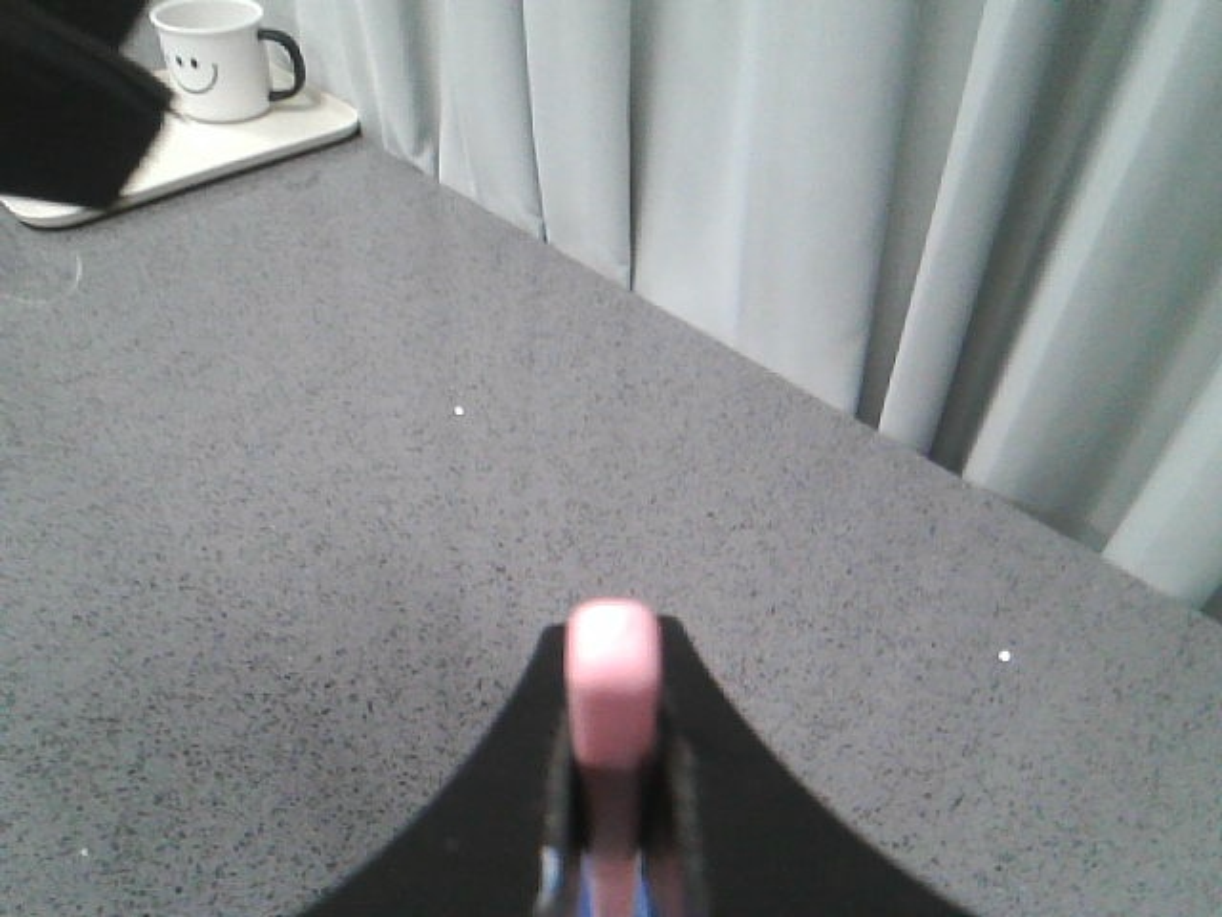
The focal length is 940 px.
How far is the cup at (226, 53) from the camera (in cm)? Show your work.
Physical span: about 10.9 cm
Edge pixels: (168, 72), (287, 35)
Span in pixels = sqrt((287 - 168)^2 + (72 - 35)^2) = 125 px
Distance = focal length * physical span / span in pixels = 940 * 10.9 / 125 = 82.0 cm
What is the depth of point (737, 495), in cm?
54.5
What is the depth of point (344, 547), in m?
0.503
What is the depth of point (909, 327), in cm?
55.4
